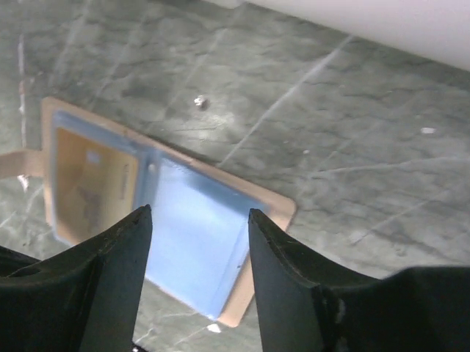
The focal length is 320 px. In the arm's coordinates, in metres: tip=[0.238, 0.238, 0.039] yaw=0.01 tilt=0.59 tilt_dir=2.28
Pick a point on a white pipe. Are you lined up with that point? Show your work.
White pipe: pixel (458, 32)
Going straight down, the gripper lands at: (221, 188)
Error right in the picture ~ 0.083 m
Error up in the picture ~ 0.078 m
Picture right, in the arm's axes = (cos(yaw), sin(yaw)) = (cos(0.01), sin(0.01)) = (1.000, 0.010)
Picture up, in the arm's axes = (-sin(yaw), cos(yaw)) = (-0.010, 1.000)
Move = error right * picture right + error up * picture up = 0.083 * (1.000, 0.010) + 0.078 * (-0.010, 1.000) = (0.082, 0.079) m
Target = tip + move = (0.238, 0.238) + (0.082, 0.079) = (0.320, 0.317) m
Length of the move = sqrt(0.082**2 + 0.079**2) = 0.114 m
Lined up (within 0.02 m)? 0.114 >= 0.02, so no
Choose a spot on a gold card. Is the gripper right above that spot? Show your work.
Gold card: pixel (95, 168)
Going straight down, the gripper lands at: (221, 188)
Error right in the picture ~ -0.081 m
Error up in the picture ~ 0.001 m
Picture right, in the arm's axes = (cos(yaw), sin(yaw)) = (cos(0.01), sin(0.01)) = (1.000, 0.010)
Picture up, in the arm's axes = (-sin(yaw), cos(yaw)) = (-0.010, 1.000)
Move = error right * picture right + error up * picture up = -0.081 * (1.000, 0.010) + 0.001 * (-0.010, 1.000) = (-0.081, 0.000) m
Target = tip + move = (0.238, 0.238) + (-0.081, 0.000) = (0.157, 0.238) m
Length of the move = sqrt((-0.081)**2 + 0.000**2) = 0.081 m
Lined up (within 0.02 m)? 0.081 >= 0.02, so no
